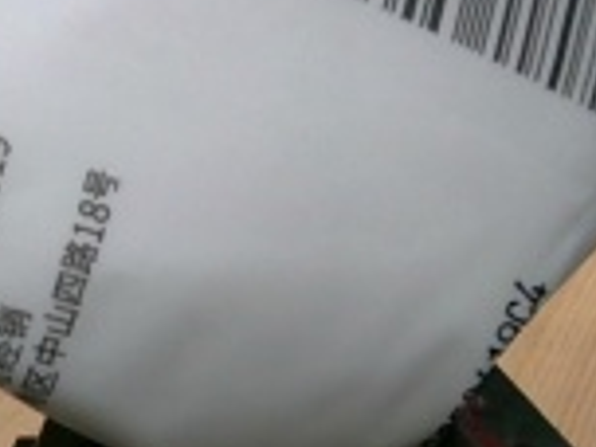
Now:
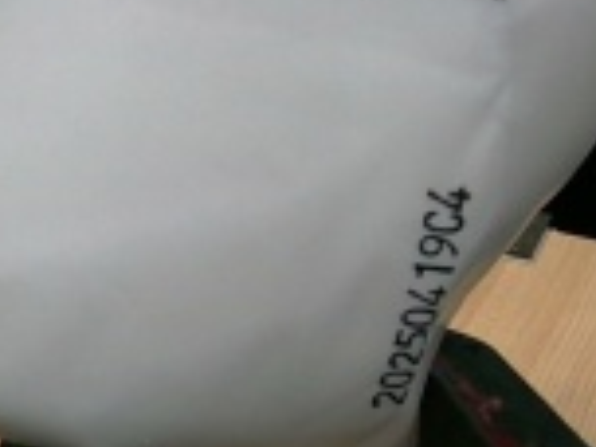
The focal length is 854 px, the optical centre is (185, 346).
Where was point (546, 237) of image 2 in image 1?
hidden
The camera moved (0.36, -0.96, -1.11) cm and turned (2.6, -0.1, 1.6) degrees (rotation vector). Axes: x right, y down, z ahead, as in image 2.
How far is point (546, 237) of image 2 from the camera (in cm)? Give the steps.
Same point in image 1: hidden, so can't triangulate
Depth by eye: about 36.1 cm
